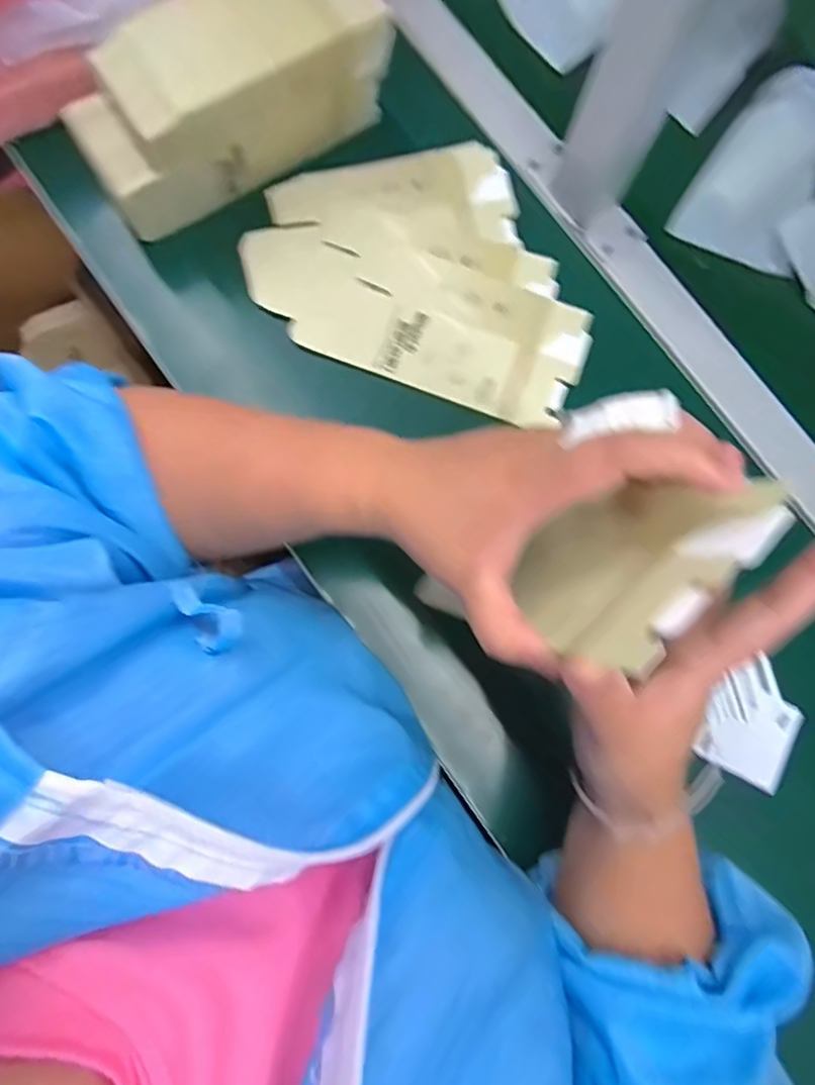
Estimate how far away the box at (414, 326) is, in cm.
40.7
